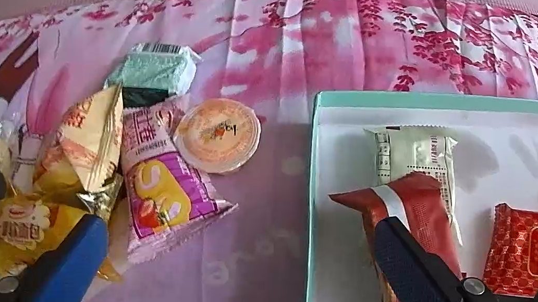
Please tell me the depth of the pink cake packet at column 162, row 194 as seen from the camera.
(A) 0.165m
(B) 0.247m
A

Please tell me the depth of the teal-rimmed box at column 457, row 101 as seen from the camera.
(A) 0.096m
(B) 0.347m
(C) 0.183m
C

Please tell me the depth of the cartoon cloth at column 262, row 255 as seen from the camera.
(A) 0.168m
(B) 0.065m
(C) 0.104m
A

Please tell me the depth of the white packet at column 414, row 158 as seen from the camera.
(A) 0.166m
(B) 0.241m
A

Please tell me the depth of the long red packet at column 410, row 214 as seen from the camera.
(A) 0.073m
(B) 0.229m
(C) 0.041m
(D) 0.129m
D

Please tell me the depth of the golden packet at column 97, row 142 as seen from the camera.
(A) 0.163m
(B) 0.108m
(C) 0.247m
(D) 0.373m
A

